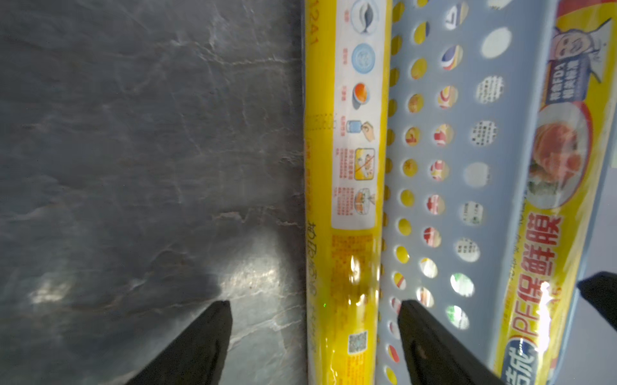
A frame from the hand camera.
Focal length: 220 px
To point straight at the basket at (459, 153), the robot's hand shifts in its camera picture up.
For the tool tip to get to the plastic wrap roll at (344, 233), move it 0.6 in right, 1.2 in up and 0.6 in forward.
Ignoring sideways offset, the basket at (459, 153) is ahead of the fingertips along the gripper's axis by 0.9 in.
Measured left/right from the fingertips, the basket at (459, 153) sits 2.4 in right.
